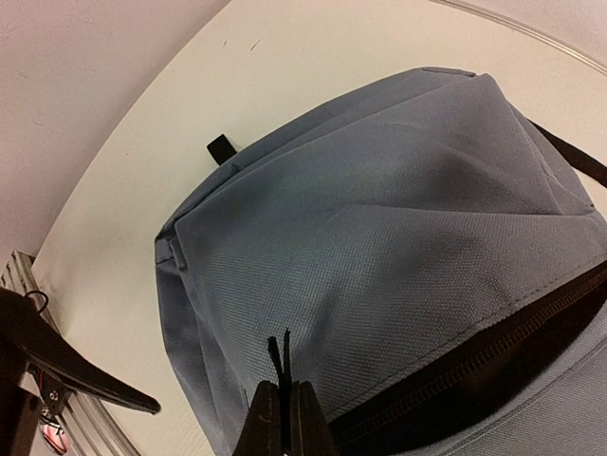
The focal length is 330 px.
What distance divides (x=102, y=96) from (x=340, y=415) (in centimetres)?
56.3

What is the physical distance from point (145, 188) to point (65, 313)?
22.6 cm

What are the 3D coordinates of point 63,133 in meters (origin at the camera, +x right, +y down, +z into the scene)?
(-0.380, -0.155, 0.423)

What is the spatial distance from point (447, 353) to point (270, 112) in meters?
0.351

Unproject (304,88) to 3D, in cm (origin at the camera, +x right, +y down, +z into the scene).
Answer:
(1.0, -17.1, 37.5)

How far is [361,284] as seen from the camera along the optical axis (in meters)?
0.115

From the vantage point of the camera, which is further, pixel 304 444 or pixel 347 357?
pixel 347 357

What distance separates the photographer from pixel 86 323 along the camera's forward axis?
0.369 metres

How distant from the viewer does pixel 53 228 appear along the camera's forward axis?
1.502 feet

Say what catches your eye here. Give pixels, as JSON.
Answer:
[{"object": "open black zipper", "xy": [493, 367]}, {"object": "thin black zipper pull cord", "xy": [285, 378]}]

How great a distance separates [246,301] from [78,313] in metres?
0.385

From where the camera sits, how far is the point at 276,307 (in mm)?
127

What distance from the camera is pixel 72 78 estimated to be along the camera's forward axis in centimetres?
38.9

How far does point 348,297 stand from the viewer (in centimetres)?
11.4

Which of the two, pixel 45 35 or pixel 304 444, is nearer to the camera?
pixel 304 444

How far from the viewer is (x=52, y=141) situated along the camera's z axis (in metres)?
0.414

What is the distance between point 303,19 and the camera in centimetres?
42.5

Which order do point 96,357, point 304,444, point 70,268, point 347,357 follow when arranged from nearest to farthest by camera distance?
point 304,444 < point 347,357 < point 96,357 < point 70,268
